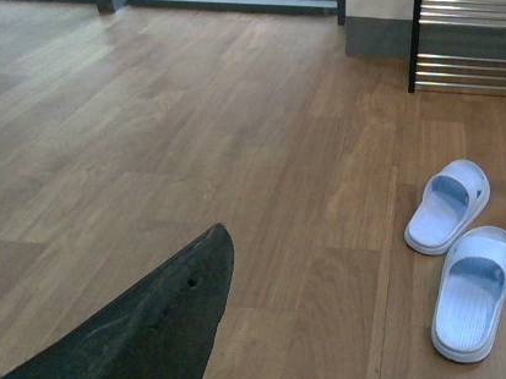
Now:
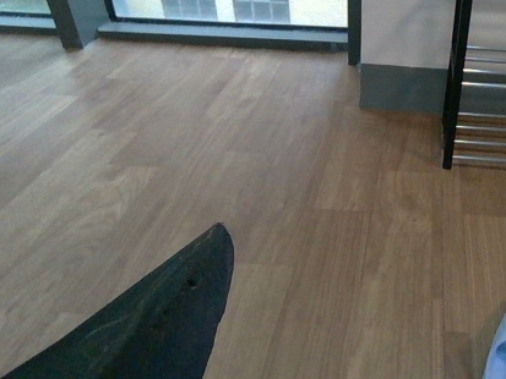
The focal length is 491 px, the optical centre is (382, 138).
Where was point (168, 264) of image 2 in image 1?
on the gripper
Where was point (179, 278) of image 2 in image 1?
on the gripper
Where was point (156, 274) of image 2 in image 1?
on the gripper
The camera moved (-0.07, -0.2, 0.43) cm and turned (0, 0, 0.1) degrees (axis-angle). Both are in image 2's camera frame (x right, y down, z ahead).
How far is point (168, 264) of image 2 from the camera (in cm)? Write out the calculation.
Match in image 1: it moves with the camera, so can't triangulate
Estimated depth ≈ 8.4 cm
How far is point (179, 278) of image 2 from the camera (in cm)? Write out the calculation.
Match in image 1: it moves with the camera, so can't triangulate
Estimated depth ≈ 7.9 cm
